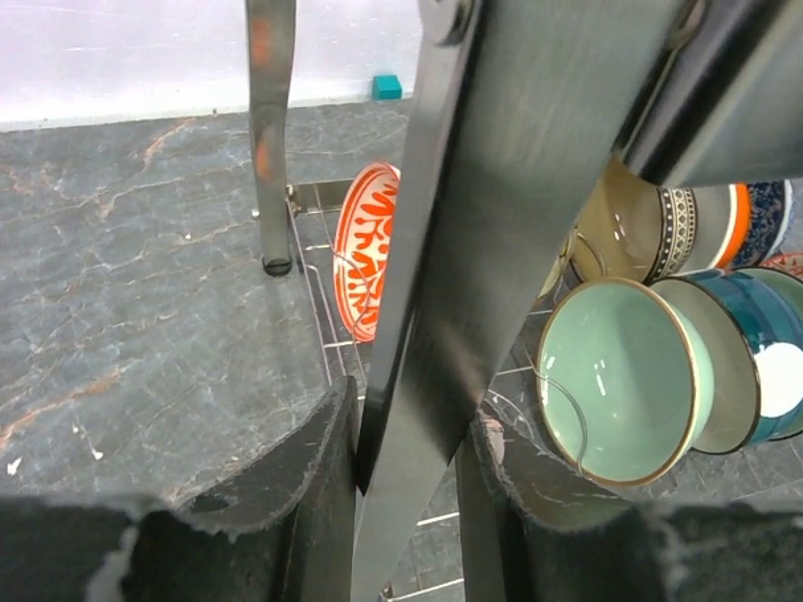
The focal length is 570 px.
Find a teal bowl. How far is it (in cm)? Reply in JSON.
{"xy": [771, 327], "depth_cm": 30.4}
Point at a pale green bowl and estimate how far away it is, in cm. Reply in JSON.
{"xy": [623, 351], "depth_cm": 35.4}
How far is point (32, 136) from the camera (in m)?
0.503
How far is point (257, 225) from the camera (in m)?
0.482
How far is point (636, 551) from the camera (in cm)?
3.5
